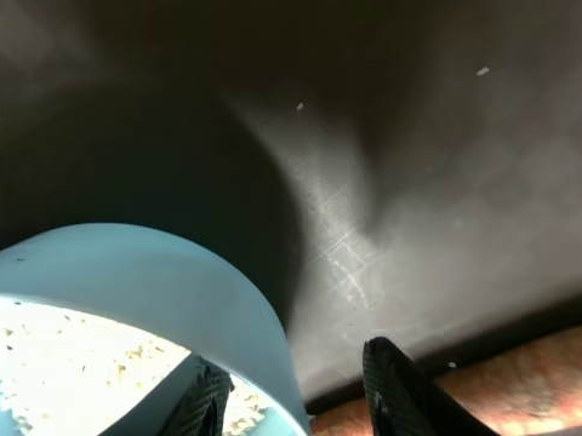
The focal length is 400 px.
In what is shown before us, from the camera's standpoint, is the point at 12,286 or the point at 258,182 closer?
the point at 12,286

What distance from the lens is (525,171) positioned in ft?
0.34

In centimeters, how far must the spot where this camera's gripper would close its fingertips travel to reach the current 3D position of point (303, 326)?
3.8

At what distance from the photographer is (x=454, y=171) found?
4.12 inches

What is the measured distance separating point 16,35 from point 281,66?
6.2 centimetres

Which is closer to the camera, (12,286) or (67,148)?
(12,286)

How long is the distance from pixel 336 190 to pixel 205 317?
4.9 cm

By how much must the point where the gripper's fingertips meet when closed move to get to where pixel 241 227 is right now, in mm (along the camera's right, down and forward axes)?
(-13, -31, 19)

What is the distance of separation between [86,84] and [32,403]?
0.11 m

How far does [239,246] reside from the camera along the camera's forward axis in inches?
4.64

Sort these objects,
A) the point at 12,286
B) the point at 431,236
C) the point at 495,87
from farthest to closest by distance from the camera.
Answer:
1. the point at 431,236
2. the point at 495,87
3. the point at 12,286

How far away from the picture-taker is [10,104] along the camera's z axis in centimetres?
9.9

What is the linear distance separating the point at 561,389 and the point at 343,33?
11.5cm

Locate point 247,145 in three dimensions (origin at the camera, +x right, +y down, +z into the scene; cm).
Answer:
(-1.1, -1.9, 10.3)

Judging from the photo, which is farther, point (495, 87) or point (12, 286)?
point (495, 87)

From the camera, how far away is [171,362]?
0.12m

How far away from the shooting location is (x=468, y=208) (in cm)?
11.0

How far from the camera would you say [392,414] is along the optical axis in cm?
7.2

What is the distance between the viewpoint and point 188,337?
0.07 m

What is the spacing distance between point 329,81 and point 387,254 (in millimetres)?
54

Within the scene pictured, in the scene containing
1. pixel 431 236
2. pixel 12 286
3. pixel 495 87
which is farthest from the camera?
pixel 431 236

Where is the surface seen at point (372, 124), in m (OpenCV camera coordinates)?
(0.021, -0.024, 0.099)

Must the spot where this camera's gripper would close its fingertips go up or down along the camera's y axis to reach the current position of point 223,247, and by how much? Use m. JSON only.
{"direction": "up", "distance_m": 0.025}

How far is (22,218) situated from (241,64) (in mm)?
80

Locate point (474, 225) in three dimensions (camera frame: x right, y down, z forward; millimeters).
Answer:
(53, 2, 113)

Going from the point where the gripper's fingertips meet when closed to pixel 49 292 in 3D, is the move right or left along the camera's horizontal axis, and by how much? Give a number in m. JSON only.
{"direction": "left", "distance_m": 0.041}

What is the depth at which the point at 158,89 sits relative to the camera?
96 mm
